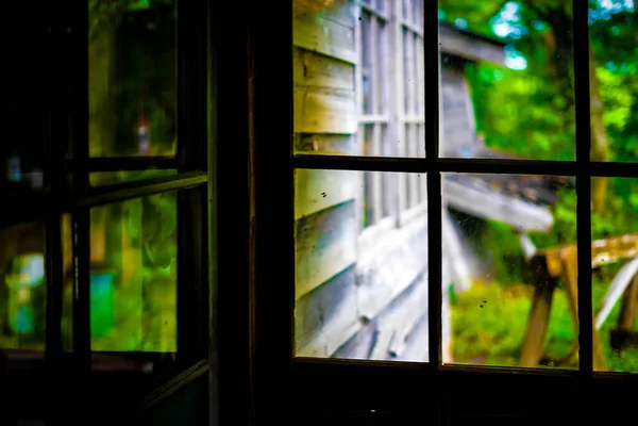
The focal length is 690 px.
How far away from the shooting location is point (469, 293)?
240cm

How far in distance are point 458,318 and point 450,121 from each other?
620 mm

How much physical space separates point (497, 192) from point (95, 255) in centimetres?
278

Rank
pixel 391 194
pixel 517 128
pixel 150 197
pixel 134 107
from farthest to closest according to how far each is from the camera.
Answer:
pixel 391 194, pixel 517 128, pixel 134 107, pixel 150 197

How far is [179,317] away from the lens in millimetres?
1425

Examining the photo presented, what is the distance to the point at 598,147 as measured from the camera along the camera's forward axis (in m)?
1.60

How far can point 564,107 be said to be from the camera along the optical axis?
6.04ft

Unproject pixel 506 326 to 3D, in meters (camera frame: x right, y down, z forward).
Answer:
(0.68, 0.41, 2.50)

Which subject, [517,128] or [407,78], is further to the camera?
[517,128]

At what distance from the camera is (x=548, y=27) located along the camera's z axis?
1788 mm

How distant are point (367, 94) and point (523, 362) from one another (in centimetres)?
111

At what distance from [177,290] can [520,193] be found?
1.99 m

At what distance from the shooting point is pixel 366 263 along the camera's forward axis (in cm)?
248

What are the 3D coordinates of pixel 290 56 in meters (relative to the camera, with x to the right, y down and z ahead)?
(-0.06, -0.33, 1.48)

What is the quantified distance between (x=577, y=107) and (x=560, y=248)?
75 centimetres

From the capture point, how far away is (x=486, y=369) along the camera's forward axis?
1.42 meters

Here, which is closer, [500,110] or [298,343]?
[298,343]

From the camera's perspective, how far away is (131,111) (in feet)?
5.40

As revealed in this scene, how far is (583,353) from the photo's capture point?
1382 mm

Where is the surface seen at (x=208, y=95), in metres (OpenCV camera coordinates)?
(-0.22, -0.24, 1.41)

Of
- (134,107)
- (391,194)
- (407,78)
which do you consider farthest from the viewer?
(391,194)

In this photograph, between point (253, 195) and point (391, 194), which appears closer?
point (253, 195)

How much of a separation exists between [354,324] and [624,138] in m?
0.91
